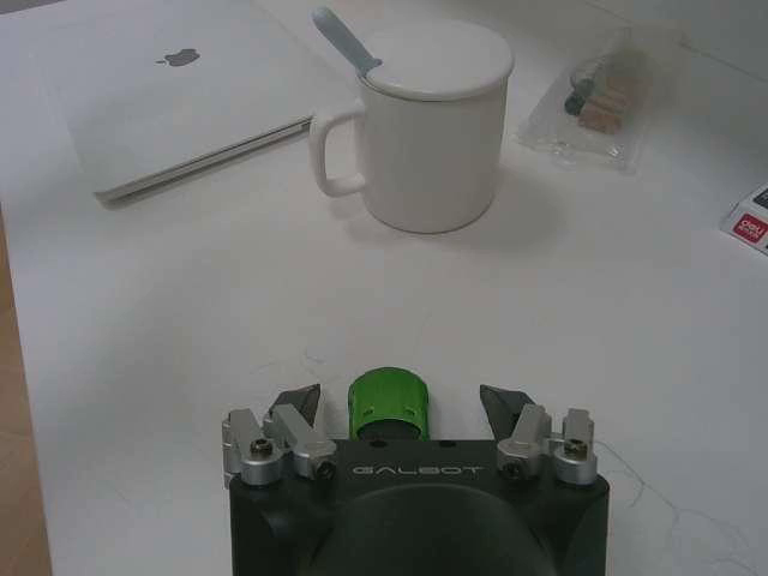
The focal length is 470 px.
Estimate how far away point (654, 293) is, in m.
0.265
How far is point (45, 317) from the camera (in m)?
0.270
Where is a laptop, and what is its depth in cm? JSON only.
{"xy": [181, 97], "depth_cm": 39.1}
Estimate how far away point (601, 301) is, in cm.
26.2
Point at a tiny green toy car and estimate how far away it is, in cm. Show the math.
Position in the image: (387, 407)
Edge pixels: (348, 404), (429, 404)
Apparent size = 429 - 348 = 81 px
Physical size ~ 3.6 cm
Depth = focal length * physical size / apparent size = 470 * 3.6 / 81 = 20.9 cm
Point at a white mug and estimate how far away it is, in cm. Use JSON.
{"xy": [432, 120], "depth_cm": 23.9}
